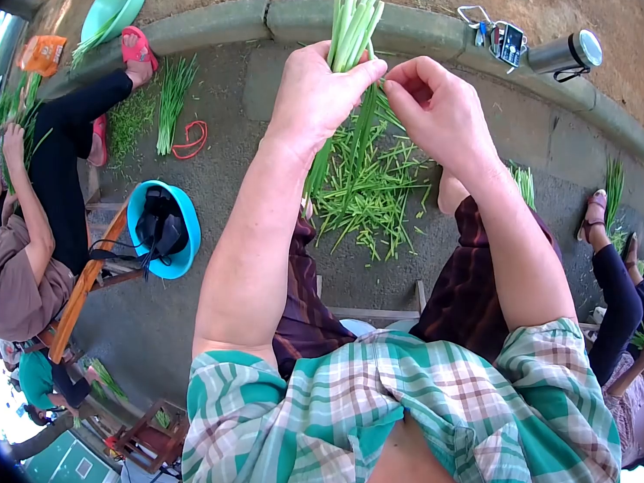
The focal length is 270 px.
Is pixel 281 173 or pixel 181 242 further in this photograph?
pixel 181 242

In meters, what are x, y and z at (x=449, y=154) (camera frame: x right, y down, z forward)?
(0.105, -0.071, 0.194)

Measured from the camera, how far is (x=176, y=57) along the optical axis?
0.653 meters

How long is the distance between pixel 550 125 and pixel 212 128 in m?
1.118

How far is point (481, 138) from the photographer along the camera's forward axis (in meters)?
0.181

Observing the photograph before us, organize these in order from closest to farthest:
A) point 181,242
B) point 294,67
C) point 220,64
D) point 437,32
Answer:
point 294,67, point 437,32, point 220,64, point 181,242

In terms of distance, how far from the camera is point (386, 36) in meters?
0.493

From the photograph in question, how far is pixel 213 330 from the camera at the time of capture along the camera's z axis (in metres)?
0.236

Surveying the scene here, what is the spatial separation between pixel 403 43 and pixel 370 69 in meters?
0.483

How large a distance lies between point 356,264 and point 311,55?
66.7 cm

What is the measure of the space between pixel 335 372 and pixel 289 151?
0.712 ft

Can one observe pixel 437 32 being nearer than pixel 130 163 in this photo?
Yes

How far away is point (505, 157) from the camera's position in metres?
0.649

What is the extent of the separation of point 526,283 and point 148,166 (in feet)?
3.566

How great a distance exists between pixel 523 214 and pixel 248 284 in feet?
0.840

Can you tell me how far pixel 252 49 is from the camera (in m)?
0.633

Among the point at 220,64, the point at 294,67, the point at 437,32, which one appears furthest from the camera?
the point at 220,64

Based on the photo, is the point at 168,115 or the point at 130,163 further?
the point at 130,163

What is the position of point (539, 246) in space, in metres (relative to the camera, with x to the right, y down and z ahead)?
(0.208, 0.009, 0.193)

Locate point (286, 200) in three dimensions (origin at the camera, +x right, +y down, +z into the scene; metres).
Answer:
(-0.030, -0.034, 0.220)

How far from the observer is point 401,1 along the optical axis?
0.467m

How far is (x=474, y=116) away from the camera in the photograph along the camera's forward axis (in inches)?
6.99

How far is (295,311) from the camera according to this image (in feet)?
1.080
